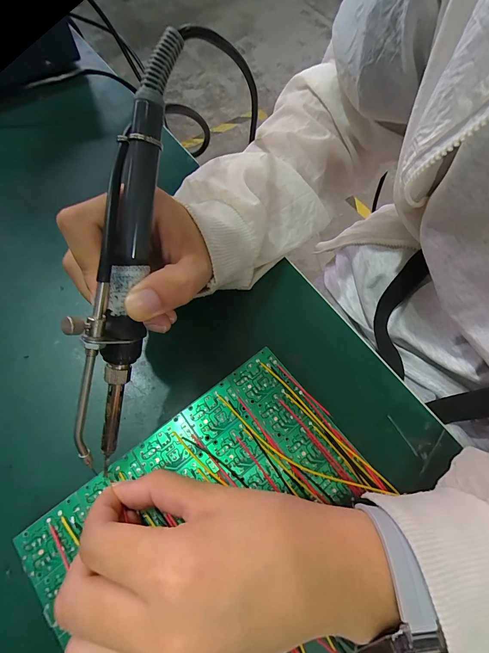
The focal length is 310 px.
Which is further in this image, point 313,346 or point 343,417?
point 313,346

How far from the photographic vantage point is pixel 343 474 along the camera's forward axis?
7.24 inches

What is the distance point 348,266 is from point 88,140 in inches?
11.99

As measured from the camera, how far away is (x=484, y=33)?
134mm

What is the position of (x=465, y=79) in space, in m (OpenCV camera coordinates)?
(0.104, -0.116, 0.146)

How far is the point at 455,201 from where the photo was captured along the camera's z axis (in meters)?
0.214

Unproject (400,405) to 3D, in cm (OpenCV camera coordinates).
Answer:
(10.8, 5.5, 21.5)

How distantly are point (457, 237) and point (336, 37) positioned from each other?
17.7 centimetres

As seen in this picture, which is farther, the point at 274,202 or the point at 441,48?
the point at 274,202

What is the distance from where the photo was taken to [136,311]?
146 millimetres

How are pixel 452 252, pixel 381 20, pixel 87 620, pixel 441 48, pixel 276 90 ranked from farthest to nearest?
pixel 276 90
pixel 452 252
pixel 381 20
pixel 441 48
pixel 87 620

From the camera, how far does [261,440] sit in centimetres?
19.1

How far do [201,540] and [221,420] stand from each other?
0.078 metres

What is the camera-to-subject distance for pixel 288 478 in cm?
18.1

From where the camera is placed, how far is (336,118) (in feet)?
0.853

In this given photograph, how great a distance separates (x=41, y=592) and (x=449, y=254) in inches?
13.10

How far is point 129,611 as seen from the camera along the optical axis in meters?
0.111

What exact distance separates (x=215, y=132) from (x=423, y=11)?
126.7 cm

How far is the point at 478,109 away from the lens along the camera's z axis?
0.151 m

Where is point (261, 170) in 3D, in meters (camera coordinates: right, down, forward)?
(0.012, -0.116, 0.233)

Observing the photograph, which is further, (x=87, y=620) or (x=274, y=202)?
(x=274, y=202)

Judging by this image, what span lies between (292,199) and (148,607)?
0.249 meters

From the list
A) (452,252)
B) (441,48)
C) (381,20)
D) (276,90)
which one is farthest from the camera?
(276,90)
